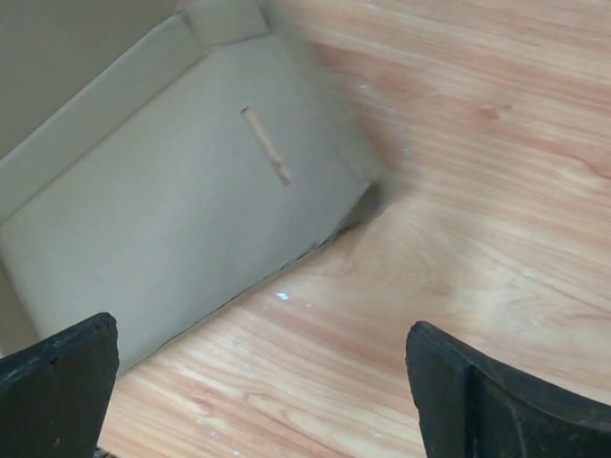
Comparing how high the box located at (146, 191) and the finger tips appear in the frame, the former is higher.
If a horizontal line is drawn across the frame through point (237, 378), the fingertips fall above it.
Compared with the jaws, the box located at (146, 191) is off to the left.
